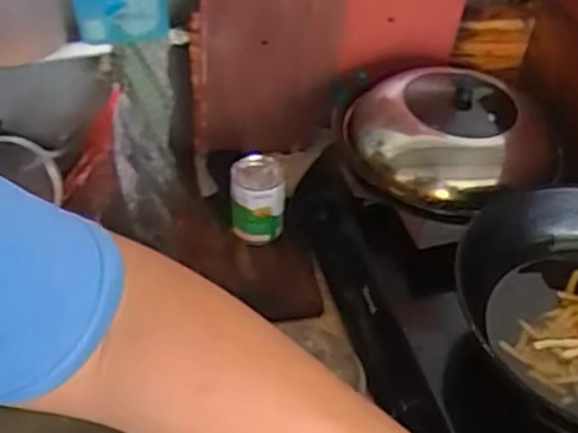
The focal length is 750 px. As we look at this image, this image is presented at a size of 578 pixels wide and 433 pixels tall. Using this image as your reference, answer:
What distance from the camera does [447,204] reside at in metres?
0.919

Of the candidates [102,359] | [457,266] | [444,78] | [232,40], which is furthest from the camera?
[232,40]

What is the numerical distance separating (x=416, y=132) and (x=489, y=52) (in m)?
0.284

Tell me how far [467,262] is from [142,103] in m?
0.574

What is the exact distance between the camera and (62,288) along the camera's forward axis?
36.6 centimetres

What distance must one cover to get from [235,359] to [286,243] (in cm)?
65.3

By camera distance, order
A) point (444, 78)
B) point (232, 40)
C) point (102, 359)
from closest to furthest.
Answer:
point (102, 359) → point (444, 78) → point (232, 40)

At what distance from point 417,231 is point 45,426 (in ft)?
2.787

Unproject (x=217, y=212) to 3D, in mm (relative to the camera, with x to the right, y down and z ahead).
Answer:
(-105, -7, 1110)

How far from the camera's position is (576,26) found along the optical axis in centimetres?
102.6

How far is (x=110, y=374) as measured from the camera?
0.406m

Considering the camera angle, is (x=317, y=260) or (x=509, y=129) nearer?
(x=509, y=129)

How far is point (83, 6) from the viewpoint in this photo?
3.532ft

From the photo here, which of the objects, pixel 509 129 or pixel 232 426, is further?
pixel 509 129

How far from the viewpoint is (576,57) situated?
1.025 metres

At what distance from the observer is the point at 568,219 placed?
849 mm

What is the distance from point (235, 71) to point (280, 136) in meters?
0.131

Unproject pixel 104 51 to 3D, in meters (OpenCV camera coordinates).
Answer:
(-0.266, -0.240, 1.102)

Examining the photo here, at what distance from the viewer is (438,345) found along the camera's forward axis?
974mm

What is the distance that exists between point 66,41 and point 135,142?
0.571 feet

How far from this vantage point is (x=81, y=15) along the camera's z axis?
108.0 centimetres

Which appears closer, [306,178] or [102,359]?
[102,359]

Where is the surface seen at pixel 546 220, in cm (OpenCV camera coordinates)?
(29.9, 0.5, 84.6)
